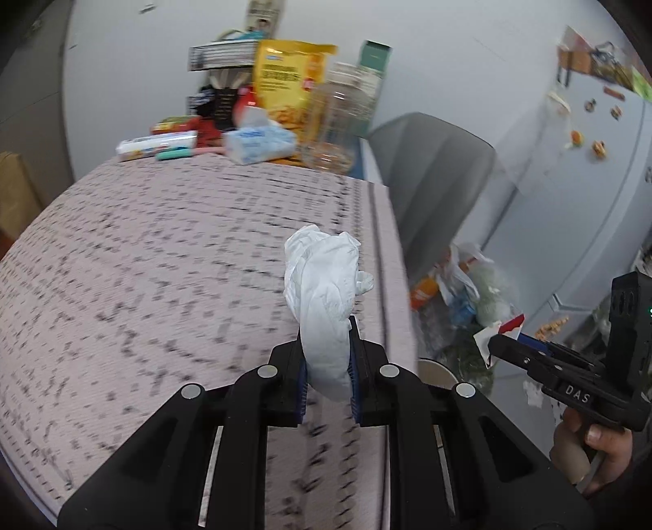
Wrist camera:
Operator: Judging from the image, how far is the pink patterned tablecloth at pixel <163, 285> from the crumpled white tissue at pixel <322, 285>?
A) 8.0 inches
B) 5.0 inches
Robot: A
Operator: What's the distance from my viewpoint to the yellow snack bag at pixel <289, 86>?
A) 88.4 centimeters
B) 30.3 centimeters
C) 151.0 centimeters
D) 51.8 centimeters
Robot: D
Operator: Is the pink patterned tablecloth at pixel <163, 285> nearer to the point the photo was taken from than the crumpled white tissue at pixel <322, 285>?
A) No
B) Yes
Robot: A
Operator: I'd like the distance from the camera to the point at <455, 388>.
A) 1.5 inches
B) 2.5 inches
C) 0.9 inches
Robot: B
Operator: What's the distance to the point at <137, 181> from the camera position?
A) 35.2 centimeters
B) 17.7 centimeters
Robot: A
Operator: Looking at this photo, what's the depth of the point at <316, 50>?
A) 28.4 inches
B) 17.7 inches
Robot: B
